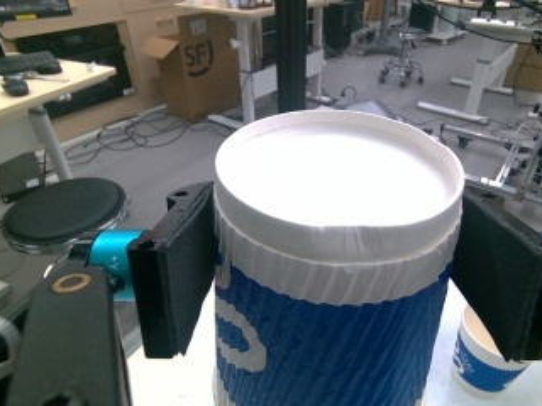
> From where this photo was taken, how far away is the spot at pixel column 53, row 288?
6.8 centimeters
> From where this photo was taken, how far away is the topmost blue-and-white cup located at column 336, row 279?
6.9 centimeters
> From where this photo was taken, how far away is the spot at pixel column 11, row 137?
161.5 centimeters
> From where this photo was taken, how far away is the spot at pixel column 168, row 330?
7.8 centimeters
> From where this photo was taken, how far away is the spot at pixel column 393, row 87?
308.1 centimeters
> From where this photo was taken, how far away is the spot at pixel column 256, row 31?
206.4 centimeters
